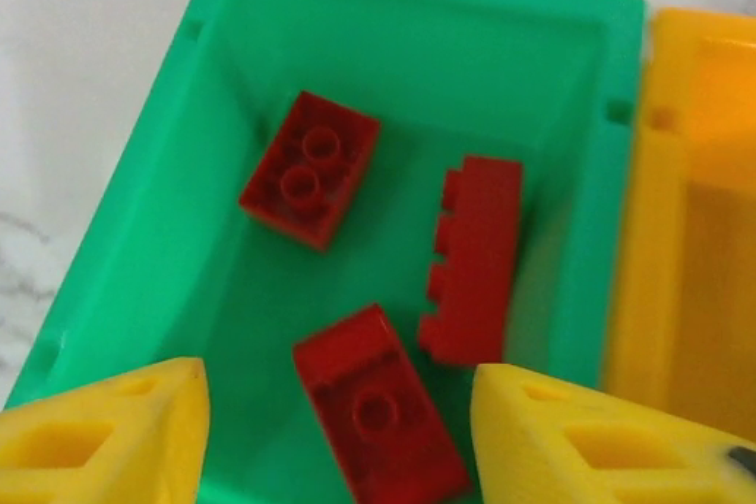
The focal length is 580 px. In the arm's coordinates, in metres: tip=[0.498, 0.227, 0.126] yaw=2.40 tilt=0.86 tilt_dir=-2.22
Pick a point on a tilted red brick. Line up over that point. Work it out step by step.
Tilted red brick: pixel (378, 411)
Where the gripper would land: (371, 409)
Offset right in the picture ≈ 0.001 m
Offset up in the picture ≈ 0.000 m
Picture right, in the arm's axes = (cos(yaw), sin(yaw)) = (cos(2.40), sin(2.40)) = (-0.737, 0.675)
Picture up, in the arm's axes = (-sin(yaw), cos(yaw)) = (-0.675, -0.737)
Move = offset right × picture right + offset up × picture up = 0.001 × (-0.737, 0.675) + 0.000 × (-0.675, -0.737) = (-0.001, 0.001) m
Target = tip + move = (0.498, 0.227) + (-0.001, 0.001) = (0.497, 0.228) m
Length of the move = √((-0.001)² + 0.001²) = 0.001 m
Lined up before moving (within 0.02 m)? 0.001 < 0.02, so yes
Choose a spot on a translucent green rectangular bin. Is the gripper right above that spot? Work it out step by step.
Translucent green rectangular bin: pixel (148, 253)
Where the gripper would land: (371, 409)
Offset right in the picture ≈ -0.056 m
Offset up in the picture ≈ 0.037 m
Picture right, in the arm's axes = (cos(yaw), sin(yaw)) = (cos(2.40), sin(2.40)) = (-0.737, 0.675)
Picture up, in the arm's axes = (-sin(yaw), cos(yaw)) = (-0.675, -0.737)
Move = offset right × picture right + offset up × picture up = -0.056 × (-0.737, 0.675) + 0.037 × (-0.675, -0.737) = (0.016, -0.065) m
Target = tip + move = (0.498, 0.227) + (0.016, -0.065) = (0.514, 0.162) m
Length of the move = √(0.016² + (-0.065)²) = 0.067 m
Lined up (within 0.02 m)? 0.067 ≥ 0.02, so no
